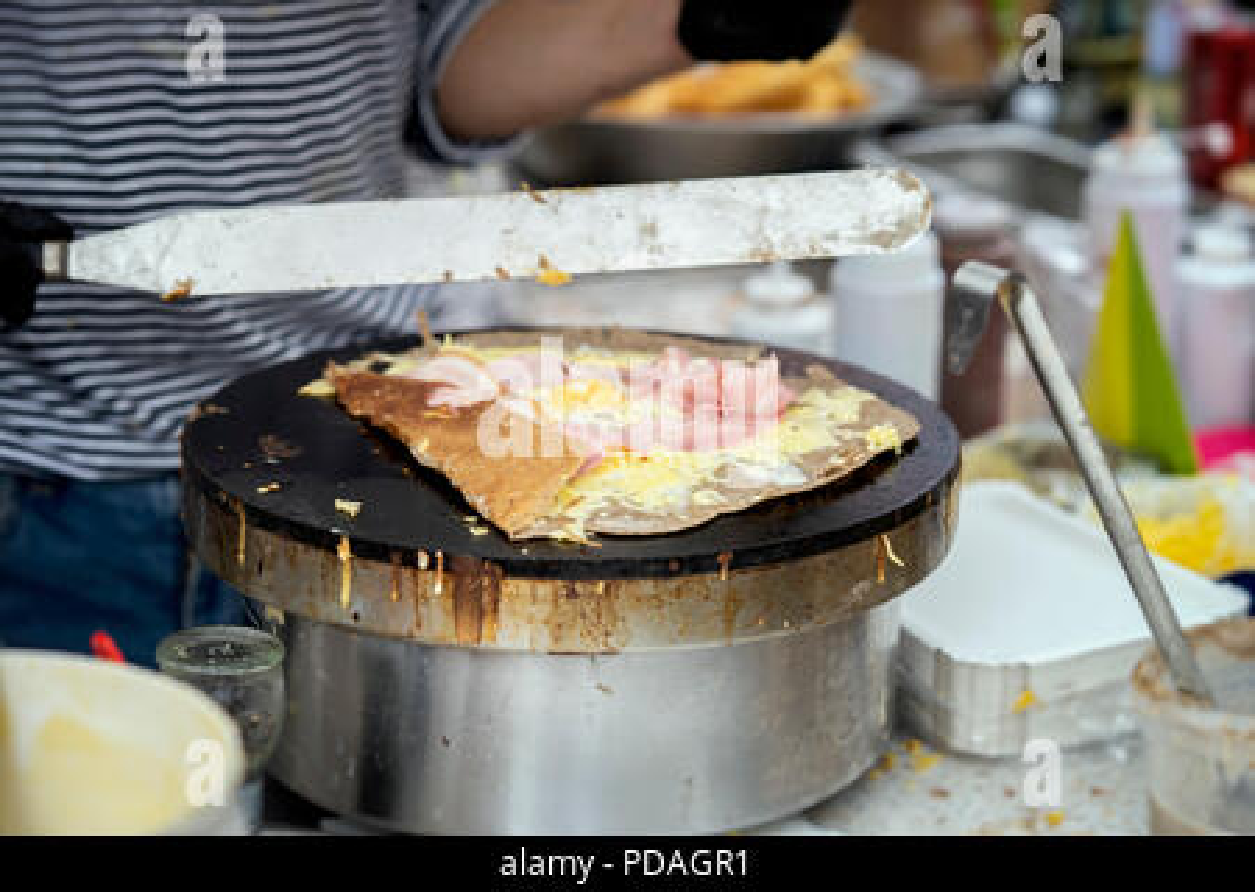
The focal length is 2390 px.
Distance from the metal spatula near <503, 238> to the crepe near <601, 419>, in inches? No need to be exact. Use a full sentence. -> Taking depth into account, the crepe near <601, 419> and the metal spatula near <503, 238> are 5 inches apart.
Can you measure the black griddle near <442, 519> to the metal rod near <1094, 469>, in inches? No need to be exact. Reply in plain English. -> Straight-line distance, the black griddle near <442, 519> to the metal rod near <1094, 469>: 12 inches.
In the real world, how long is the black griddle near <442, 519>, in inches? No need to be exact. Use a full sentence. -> The longest side of the black griddle near <442, 519> is approximately 14 inches.
